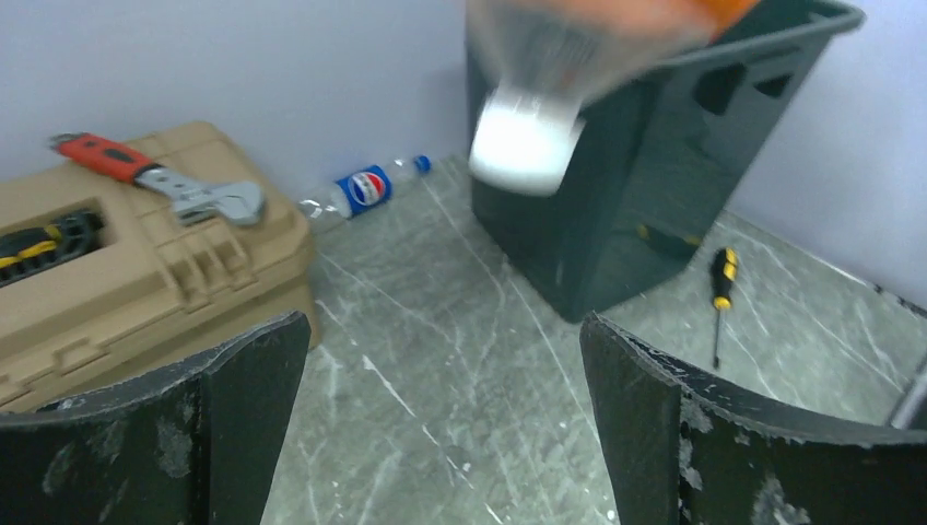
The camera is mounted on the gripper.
| farther from camera (the bin at column 600, row 240 vs the tan toolbox at column 149, row 300) | the bin |
| breadth of the blue label at column 365, row 186 | 0.07 m |
| lens-to-bottle at column 339, row 199 distance | 0.70 m |
